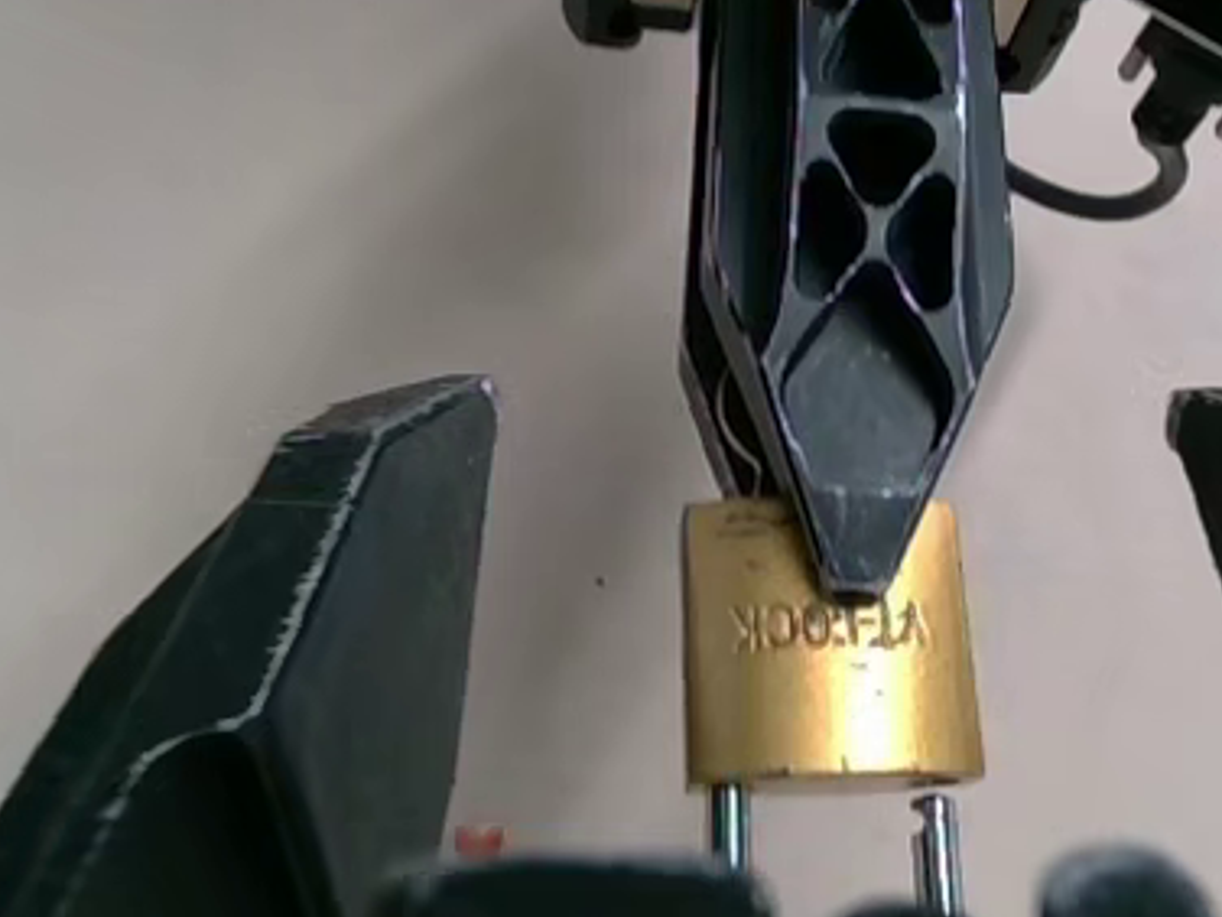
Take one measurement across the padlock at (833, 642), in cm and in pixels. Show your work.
Real size: about 2.7 cm
Edges: (682, 647), (971, 638)
Apparent size = sqrt((971 - 682)^2 + (647 - 638)^2) = 289 px
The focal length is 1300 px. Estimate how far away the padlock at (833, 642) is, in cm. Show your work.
Distance from the camera = focal length * real size / apparent size = 1300 * 2.7 / 289 = 12.1 cm
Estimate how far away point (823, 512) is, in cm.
11.5
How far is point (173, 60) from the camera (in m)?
0.20
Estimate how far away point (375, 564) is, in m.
0.07
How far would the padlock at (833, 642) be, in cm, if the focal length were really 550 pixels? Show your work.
Distance from the camera = focal length * real size / apparent size = 550 * 2.7 / 289 = 5.1 cm
